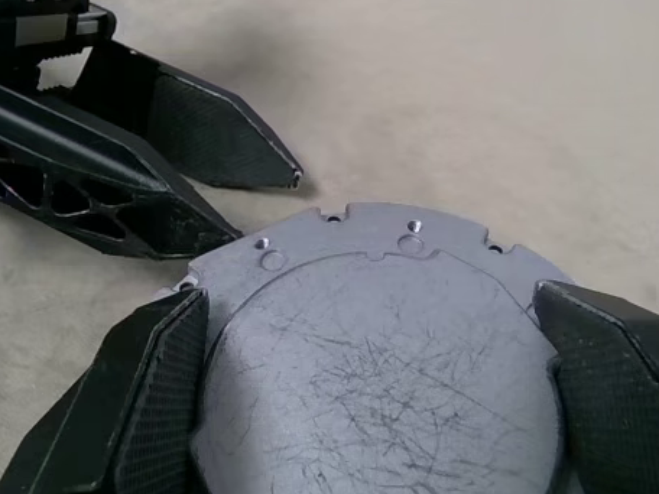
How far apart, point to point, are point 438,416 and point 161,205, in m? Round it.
0.07 metres
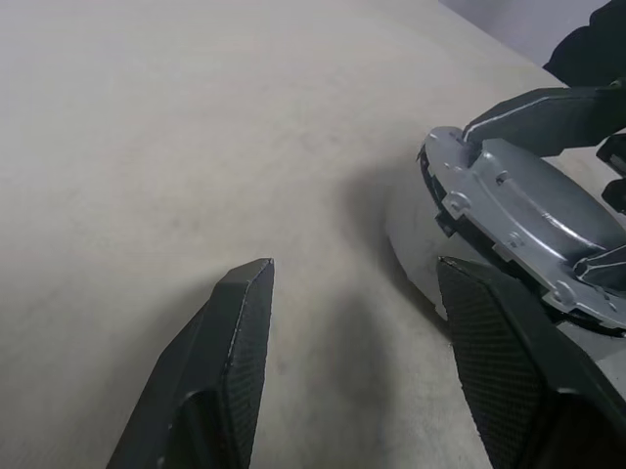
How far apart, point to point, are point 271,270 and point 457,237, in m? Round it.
0.05 metres
